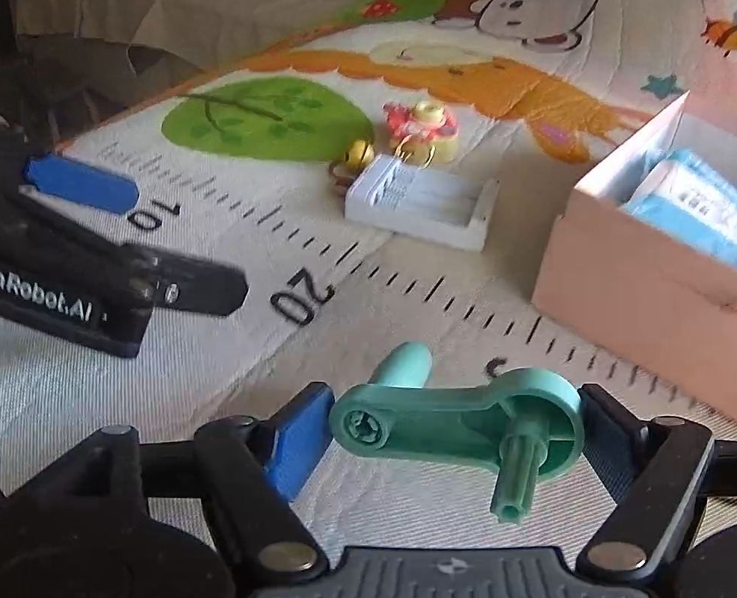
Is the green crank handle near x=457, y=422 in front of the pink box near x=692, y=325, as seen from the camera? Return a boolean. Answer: true
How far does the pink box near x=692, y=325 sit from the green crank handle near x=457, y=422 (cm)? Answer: 13.1 centimeters
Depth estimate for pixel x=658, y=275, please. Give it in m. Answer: 0.199 meters
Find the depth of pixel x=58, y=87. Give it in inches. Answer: 48.2 inches
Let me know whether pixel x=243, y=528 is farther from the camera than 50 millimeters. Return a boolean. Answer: true
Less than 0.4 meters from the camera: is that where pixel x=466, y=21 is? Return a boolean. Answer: false
